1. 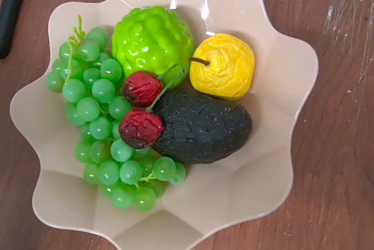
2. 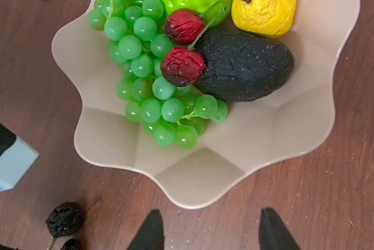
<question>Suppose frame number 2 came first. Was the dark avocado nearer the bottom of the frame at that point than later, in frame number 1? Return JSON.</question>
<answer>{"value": "no"}</answer>
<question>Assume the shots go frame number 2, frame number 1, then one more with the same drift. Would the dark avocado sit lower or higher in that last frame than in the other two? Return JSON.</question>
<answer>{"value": "lower"}</answer>
